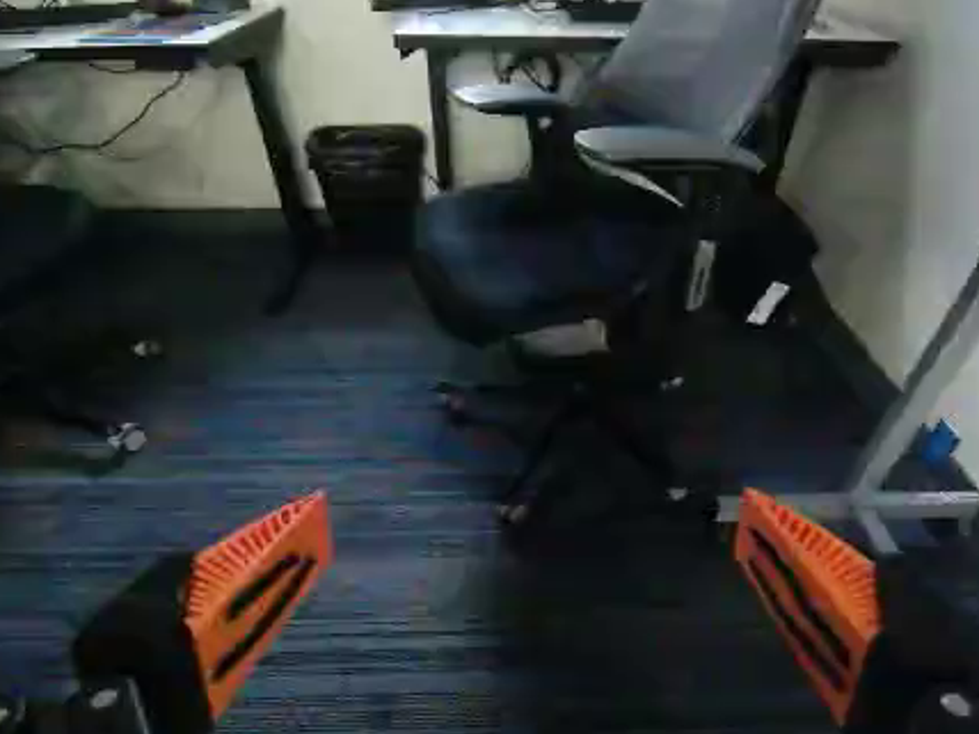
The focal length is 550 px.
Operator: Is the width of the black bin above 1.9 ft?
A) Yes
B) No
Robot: B
